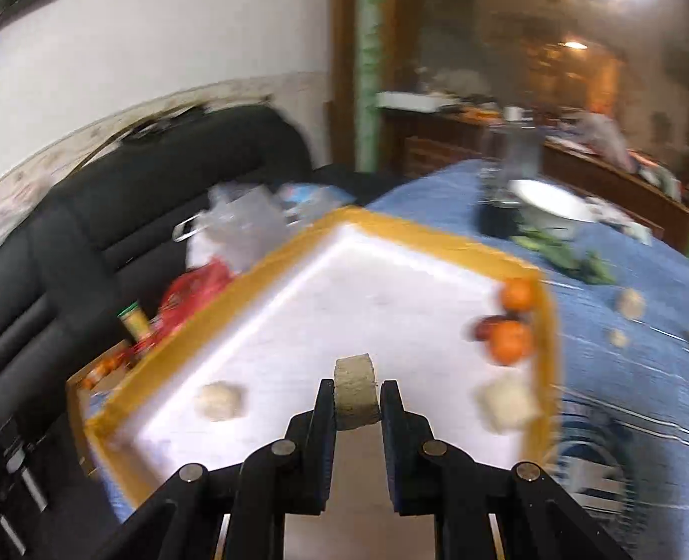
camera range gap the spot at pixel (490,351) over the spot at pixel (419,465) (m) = 0.15
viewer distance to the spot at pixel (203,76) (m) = 0.90
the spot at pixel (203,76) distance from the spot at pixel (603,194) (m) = 1.43
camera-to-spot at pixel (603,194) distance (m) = 0.67
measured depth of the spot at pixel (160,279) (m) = 0.73
